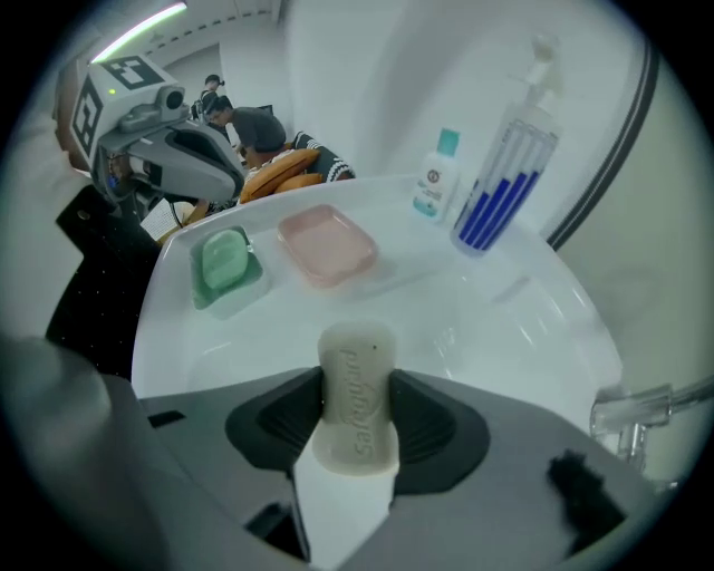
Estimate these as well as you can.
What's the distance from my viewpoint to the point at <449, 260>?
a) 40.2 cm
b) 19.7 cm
b
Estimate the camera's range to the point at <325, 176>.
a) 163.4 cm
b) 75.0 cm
b
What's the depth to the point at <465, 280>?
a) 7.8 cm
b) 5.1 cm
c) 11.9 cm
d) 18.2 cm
d
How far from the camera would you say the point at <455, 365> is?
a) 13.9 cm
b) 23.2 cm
a
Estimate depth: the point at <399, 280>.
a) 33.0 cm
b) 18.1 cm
b
